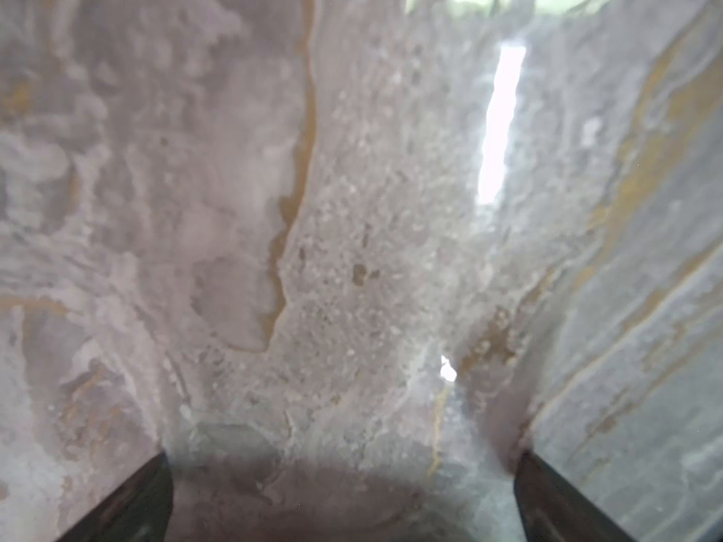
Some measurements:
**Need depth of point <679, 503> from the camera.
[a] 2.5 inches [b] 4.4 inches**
[b]

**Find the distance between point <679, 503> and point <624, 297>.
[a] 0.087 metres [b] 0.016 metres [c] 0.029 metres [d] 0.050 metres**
[a]

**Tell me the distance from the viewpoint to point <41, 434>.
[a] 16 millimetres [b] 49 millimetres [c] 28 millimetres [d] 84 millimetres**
[d]

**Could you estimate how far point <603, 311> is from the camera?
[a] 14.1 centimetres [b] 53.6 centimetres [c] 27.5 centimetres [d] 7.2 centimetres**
[d]

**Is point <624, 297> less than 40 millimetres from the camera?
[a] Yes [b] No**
[b]

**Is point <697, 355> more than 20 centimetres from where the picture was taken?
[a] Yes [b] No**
[b]

